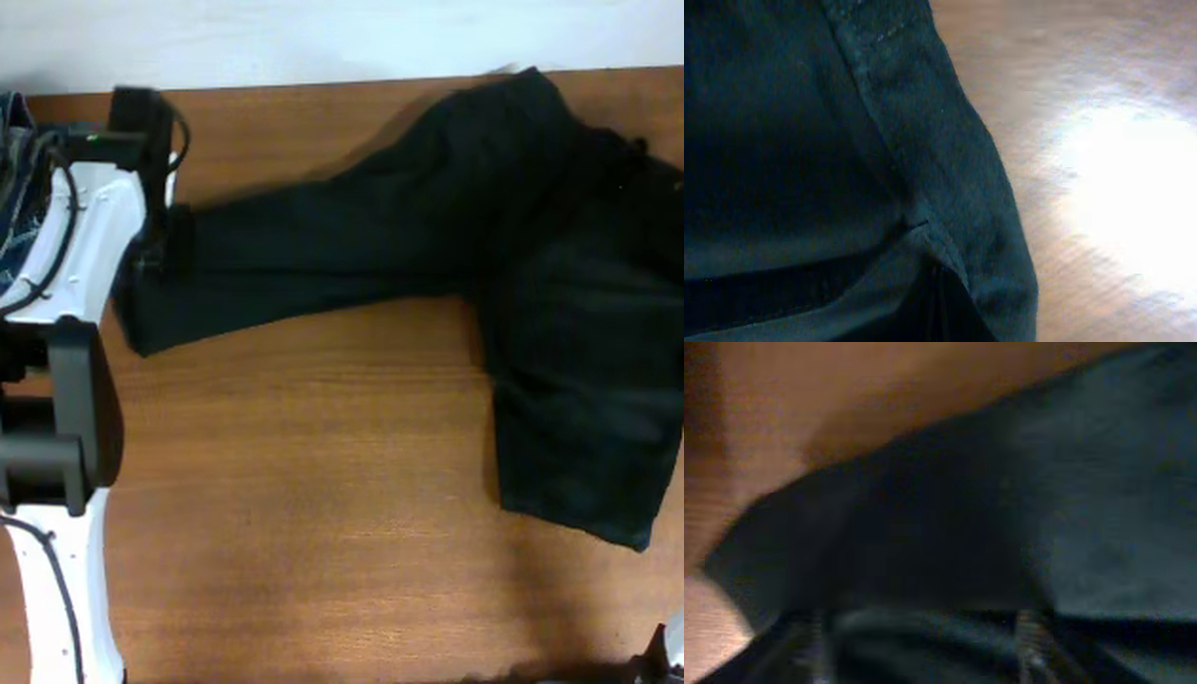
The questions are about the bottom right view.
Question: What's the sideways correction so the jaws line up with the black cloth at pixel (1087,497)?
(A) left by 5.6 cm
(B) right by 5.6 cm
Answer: B

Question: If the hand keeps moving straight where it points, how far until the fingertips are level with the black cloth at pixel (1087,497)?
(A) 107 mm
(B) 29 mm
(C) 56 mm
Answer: B

